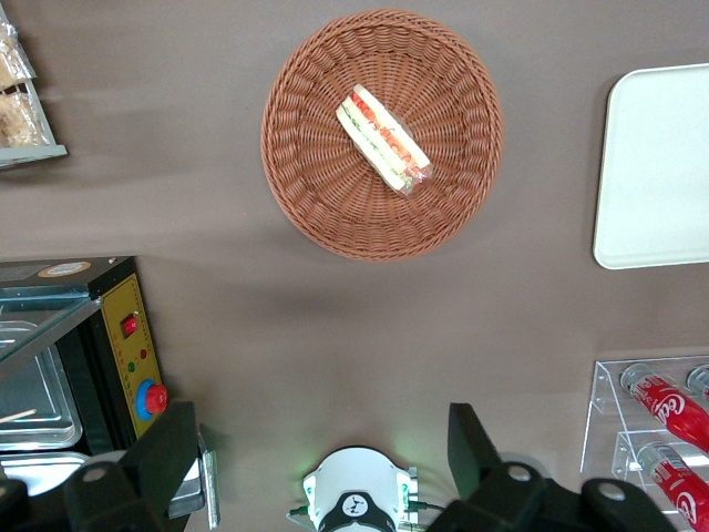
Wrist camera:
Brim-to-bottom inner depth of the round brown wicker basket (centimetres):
4.7
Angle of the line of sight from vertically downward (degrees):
19
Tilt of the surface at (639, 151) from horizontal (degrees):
0
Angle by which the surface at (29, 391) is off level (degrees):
3
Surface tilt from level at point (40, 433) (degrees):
30
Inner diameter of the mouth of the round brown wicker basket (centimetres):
27.2
